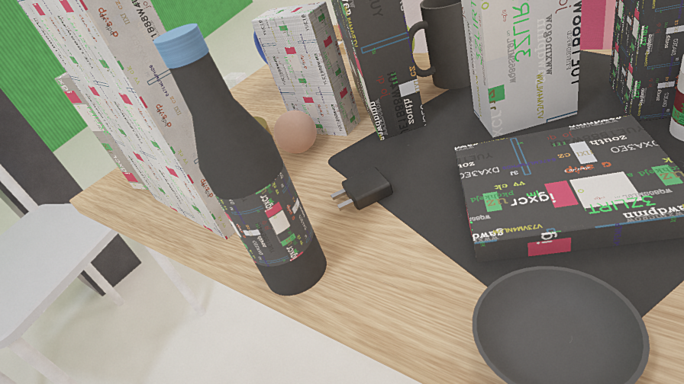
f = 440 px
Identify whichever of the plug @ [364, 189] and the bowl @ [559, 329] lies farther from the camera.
the plug
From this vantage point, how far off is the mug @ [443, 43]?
approximately 56.9 cm
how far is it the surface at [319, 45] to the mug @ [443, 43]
approximately 16.9 cm
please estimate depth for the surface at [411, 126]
approximately 54.7 cm
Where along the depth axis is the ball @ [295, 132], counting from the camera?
approximately 55.0 cm
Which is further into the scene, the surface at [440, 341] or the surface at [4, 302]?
the surface at [4, 302]
